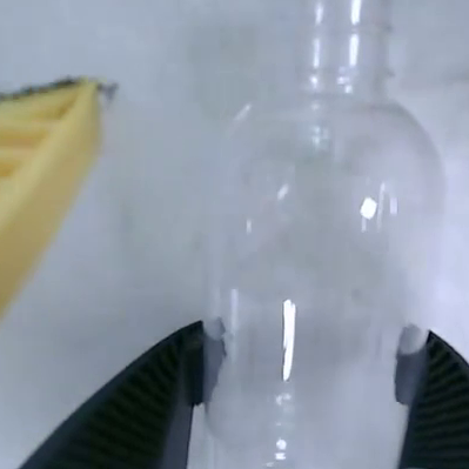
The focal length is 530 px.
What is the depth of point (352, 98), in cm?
10.8
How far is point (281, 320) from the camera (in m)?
0.122
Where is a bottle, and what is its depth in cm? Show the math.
Position in the image: (326, 207)
Edge pixels: (208, 254), (435, 265)
Apparent size = sqrt((435 - 208)^2 + (265 - 254)^2) = 227 px
Physical size: about 5.2 cm
Depth = focal length * physical size / apparent size = 530 * 5.2 / 227 = 12.1 cm
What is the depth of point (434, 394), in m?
0.104
